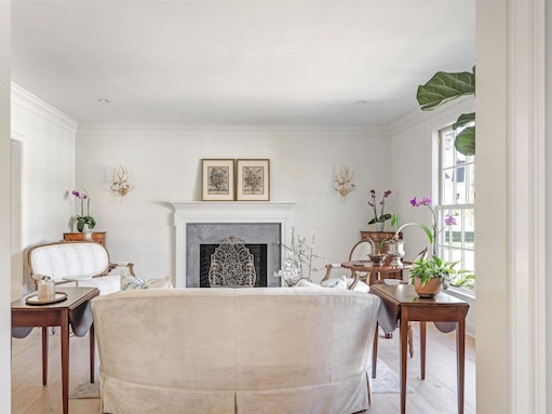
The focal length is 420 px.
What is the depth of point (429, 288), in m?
2.543
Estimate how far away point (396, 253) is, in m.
4.148
